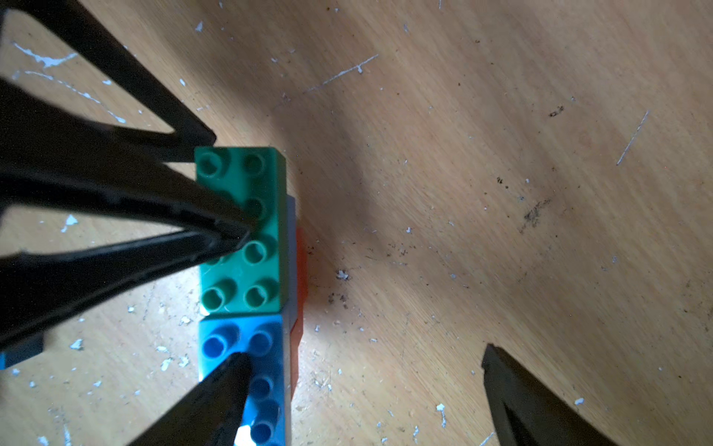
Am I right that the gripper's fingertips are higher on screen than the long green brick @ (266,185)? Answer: no
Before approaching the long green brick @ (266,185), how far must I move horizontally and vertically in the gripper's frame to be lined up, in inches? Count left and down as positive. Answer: +1.4, -2.3
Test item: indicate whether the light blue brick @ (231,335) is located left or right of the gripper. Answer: left
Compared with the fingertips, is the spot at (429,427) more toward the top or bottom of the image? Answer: bottom
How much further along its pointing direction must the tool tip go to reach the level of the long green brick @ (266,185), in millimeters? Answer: 27
